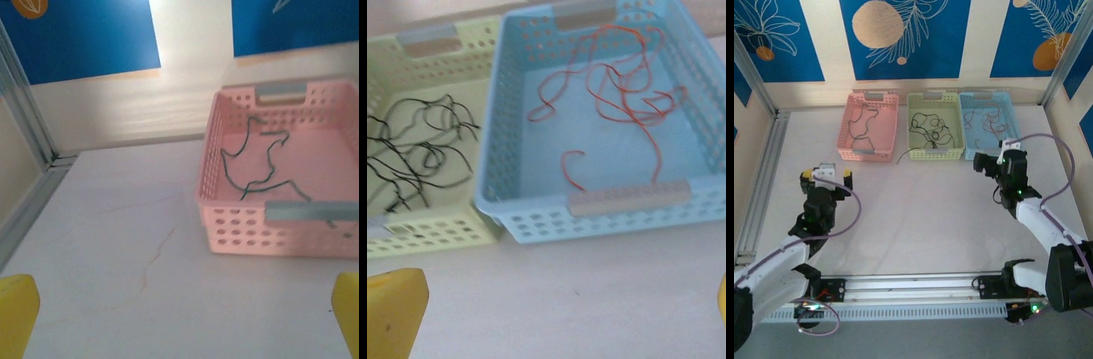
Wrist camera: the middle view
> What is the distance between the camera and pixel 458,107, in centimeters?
41 centimeters
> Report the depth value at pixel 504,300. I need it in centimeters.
25 centimeters
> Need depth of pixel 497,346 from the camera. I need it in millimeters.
228 millimeters
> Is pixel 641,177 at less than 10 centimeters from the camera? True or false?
False
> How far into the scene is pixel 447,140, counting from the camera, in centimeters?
38 centimeters
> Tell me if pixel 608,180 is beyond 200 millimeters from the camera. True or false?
True
